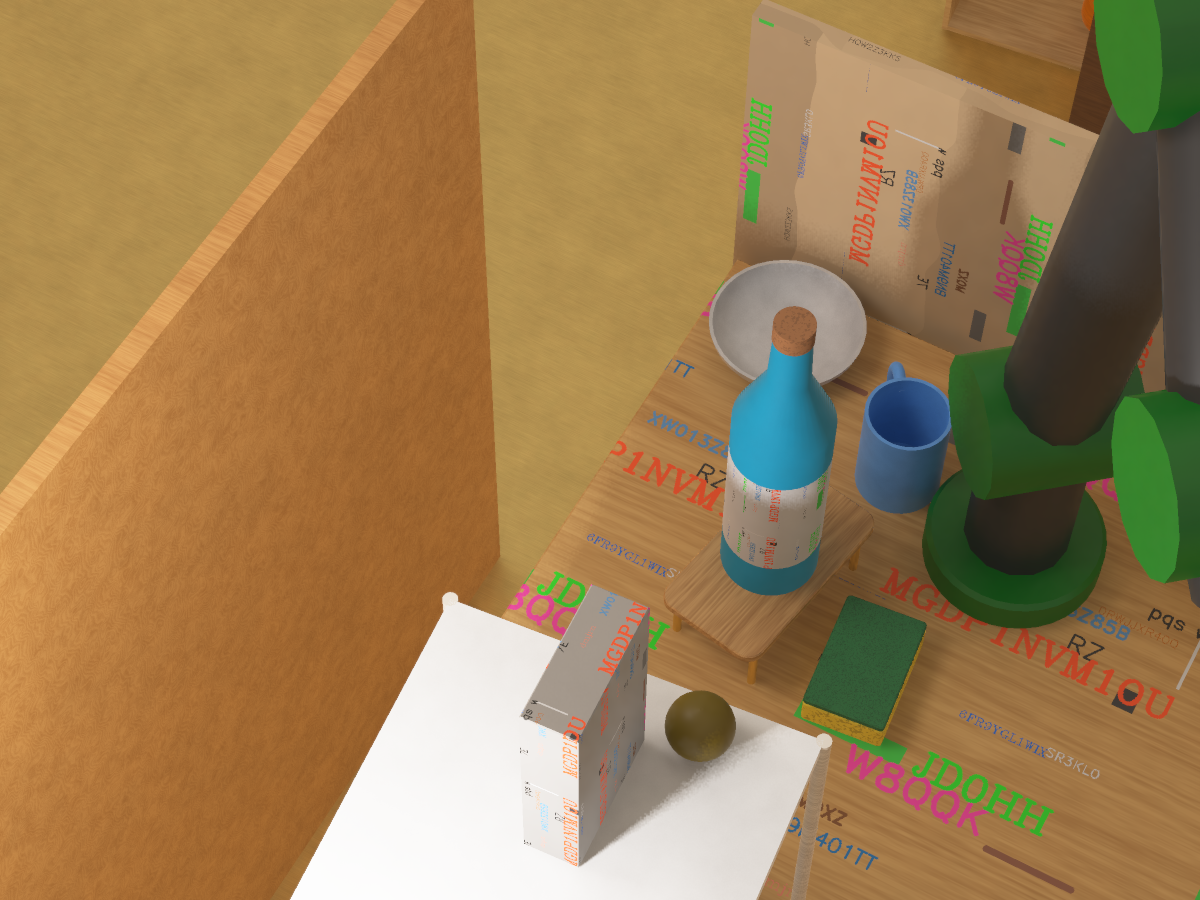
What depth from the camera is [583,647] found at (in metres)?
1.572

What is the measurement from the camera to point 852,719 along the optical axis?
6.676 ft

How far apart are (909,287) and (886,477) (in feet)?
0.644

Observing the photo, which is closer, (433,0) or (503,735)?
(503,735)

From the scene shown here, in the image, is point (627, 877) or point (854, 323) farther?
point (854, 323)

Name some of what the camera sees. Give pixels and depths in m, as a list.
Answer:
- ball [700, 726]: 1.688 m
- sponge [863, 670]: 2.055 m

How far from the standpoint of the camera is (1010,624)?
210.3 cm

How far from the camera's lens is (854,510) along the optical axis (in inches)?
82.68

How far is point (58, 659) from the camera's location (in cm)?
204.6

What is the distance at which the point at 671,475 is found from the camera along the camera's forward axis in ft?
7.182

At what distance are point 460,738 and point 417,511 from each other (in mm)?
949

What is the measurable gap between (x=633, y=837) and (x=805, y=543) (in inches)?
15.08

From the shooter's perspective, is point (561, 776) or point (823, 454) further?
point (823, 454)

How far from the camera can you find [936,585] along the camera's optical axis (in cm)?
212.6

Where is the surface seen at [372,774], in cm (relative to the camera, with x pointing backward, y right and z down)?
(-171.6, -14.5, 20.7)

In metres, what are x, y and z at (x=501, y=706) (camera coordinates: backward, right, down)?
(-1.743, -0.064, 0.166)

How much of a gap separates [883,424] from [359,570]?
63.0 centimetres

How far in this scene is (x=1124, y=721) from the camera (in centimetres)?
206.8
